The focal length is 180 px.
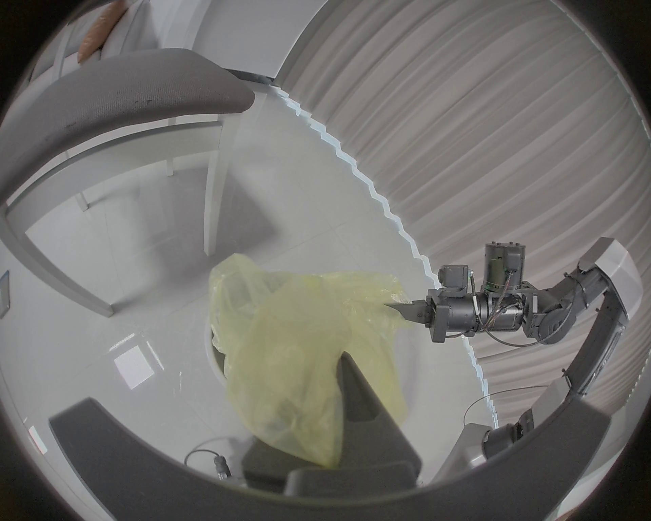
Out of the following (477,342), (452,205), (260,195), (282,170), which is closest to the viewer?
(260,195)

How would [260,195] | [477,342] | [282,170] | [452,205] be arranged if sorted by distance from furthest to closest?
1. [477,342]
2. [452,205]
3. [282,170]
4. [260,195]

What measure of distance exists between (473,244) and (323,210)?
1.035m

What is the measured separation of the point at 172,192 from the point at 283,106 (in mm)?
1400

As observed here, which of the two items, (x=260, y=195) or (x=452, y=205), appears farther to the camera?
(x=452, y=205)

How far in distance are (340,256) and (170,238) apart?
64.3cm

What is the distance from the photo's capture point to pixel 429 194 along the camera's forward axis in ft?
3.450

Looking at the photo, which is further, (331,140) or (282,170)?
(331,140)

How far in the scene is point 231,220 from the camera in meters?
0.552

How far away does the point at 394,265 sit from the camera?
100.6 cm

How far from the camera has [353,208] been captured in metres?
1.019

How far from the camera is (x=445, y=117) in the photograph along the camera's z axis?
2.569 feet

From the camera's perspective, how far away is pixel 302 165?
3.065 feet

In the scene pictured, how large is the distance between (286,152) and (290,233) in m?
0.582

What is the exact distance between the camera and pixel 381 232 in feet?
3.548

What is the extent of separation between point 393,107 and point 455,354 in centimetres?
186.2

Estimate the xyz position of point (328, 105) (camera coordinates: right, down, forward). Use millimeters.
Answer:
(19, -1311, 1173)

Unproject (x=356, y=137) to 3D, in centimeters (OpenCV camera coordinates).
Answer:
(24.0, -96.6, 118.6)

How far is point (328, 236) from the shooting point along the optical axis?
2.573 feet

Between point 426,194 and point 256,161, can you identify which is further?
point 426,194

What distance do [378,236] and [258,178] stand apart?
0.738 meters

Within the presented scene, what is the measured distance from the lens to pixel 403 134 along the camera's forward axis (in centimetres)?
99.1

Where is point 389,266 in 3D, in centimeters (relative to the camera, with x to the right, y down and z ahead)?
(36.0, 2.8, 96.8)
